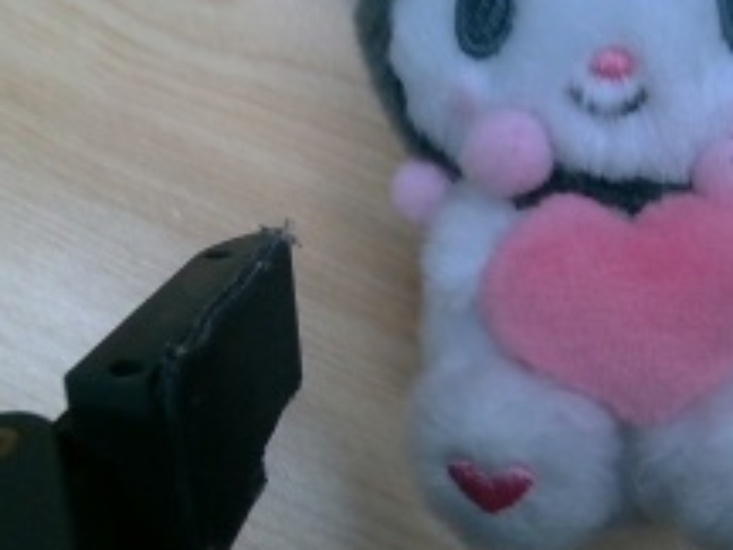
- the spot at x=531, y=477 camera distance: 8.1 cm.
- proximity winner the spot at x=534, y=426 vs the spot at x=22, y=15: The spot at x=534, y=426.
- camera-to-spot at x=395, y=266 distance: 12.8 cm.
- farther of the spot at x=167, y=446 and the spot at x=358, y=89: The spot at x=358, y=89.
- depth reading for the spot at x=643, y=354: 6.5 cm.
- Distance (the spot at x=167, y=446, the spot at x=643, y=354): 4.3 cm.
